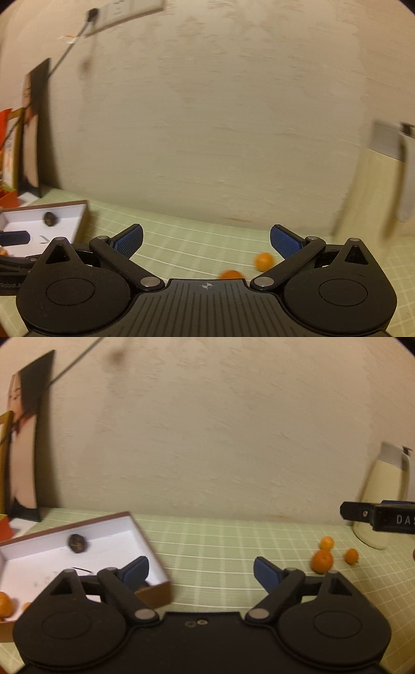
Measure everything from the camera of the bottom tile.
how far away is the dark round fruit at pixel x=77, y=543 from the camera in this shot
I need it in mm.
approximately 297 millimeters
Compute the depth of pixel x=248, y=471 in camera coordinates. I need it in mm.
approximately 425 millimeters
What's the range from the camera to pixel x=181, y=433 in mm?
approximately 391 millimeters
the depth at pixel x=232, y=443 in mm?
approximately 398 millimeters
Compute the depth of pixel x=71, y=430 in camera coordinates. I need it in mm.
approximately 379 millimeters
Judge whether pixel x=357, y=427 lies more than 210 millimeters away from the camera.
yes
